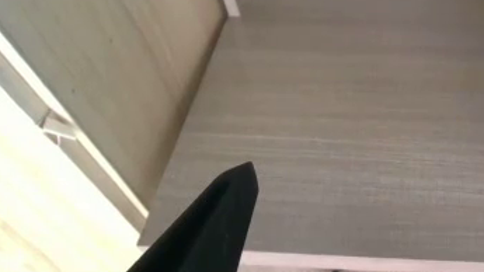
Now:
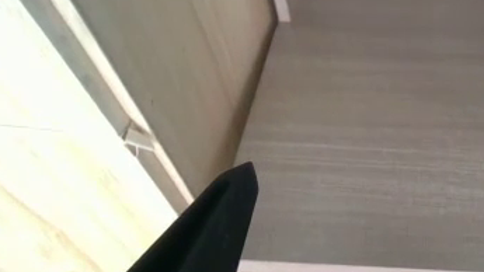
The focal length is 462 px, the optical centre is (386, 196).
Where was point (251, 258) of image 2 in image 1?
hidden
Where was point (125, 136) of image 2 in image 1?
[43, 125]
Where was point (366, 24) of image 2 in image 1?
[314, 18]
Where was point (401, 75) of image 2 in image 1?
[344, 67]
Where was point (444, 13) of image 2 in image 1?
[392, 6]
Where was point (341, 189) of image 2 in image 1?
[274, 179]
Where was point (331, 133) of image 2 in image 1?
[270, 124]
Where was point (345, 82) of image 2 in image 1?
[288, 74]
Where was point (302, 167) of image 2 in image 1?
[238, 157]
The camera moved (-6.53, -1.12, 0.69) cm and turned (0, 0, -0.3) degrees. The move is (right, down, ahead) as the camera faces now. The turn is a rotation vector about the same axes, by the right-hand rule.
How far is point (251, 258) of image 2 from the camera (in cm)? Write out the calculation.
Same point in image 1: hidden, so can't triangulate
Estimated depth ≈ 39.8 cm
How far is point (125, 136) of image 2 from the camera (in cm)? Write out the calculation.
Same point in image 1: (43, 125)
Lens distortion: small
Without the rotation = (43, 125) rotated by (0, 0, 0.3) degrees = (43, 123)
Disparity in x = 43 − 125 = -82 px
Pixels from centre = 43 − 386 = -343 px
Depth = (focal length × move right − pixels from centre × move ahead) / disparity = (462 × (-6.53) − (-343) × 0.69) / (-82) = (-3016.86 − (-236.67)) / (-82) = -2780.19 / (-82) = 33.9 cm
